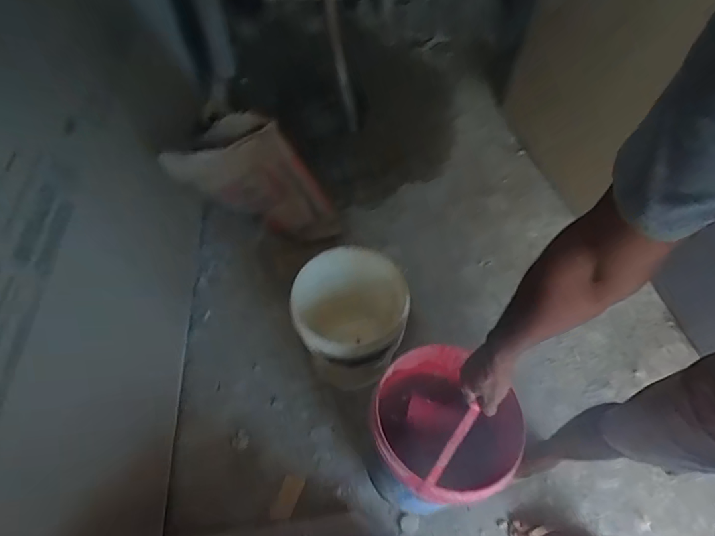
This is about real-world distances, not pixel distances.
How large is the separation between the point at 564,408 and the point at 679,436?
62.1cm

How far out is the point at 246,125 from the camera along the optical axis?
1156 millimetres

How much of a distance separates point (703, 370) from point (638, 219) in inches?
17.02

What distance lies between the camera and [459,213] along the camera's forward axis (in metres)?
1.75

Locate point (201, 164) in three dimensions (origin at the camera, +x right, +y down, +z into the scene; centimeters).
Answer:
(-43.6, -29.2, 122.3)

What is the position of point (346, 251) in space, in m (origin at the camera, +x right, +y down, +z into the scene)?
(-0.028, -0.048, 1.202)

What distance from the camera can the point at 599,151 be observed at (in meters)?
1.86

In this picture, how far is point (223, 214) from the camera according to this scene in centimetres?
147.3

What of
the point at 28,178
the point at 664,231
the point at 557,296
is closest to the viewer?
the point at 664,231

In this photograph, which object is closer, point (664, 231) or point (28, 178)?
point (664, 231)

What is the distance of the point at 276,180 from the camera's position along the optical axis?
1416 mm

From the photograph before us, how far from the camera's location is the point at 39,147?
1008 millimetres

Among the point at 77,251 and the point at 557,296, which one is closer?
the point at 557,296

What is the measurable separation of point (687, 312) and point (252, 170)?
1350mm

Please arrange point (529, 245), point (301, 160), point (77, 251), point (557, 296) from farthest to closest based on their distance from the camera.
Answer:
point (529, 245)
point (301, 160)
point (77, 251)
point (557, 296)

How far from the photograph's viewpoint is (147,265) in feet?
4.52

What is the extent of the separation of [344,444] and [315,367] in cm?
25.9

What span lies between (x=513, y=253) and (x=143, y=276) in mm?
1305

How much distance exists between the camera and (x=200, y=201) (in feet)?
4.64

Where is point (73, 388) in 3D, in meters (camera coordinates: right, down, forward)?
(-0.752, 0.320, 1.170)

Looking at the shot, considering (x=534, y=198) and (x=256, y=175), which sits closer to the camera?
(x=256, y=175)

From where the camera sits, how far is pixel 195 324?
1.39 meters

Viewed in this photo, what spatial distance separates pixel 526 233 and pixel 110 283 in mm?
1481
